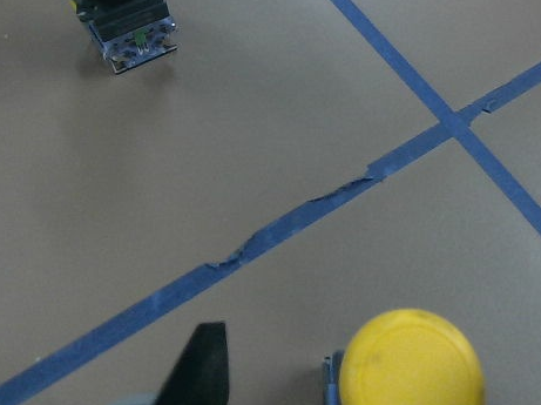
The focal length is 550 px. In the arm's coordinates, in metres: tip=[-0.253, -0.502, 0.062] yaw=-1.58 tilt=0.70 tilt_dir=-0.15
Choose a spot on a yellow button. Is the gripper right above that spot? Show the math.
Yellow button: pixel (408, 365)
Going straight down, the gripper lands at: (385, 332)
Gap right in the image: about 0.002 m
Gap up in the image: about -0.012 m
Image right, in the arm's axes = (cos(yaw), sin(yaw)) = (cos(-1.58), sin(-1.58)) = (-0.009, -1.000)
Image up, in the arm's axes = (-sin(yaw), cos(yaw)) = (1.000, -0.009)
Move = gap right * image right + gap up * image up = 0.002 * (-0.009, -1.000) + (-0.012) * (1.000, -0.009) = (-0.012, -0.002) m
Target = tip + move = (-0.253, -0.502) + (-0.012, -0.002) = (-0.265, -0.504) m
Length of the move = sqrt((-0.012)^2 + (-0.002)^2) = 0.012 m
Lined up (within 0.02 m)? 0.012 < 0.02, so yes
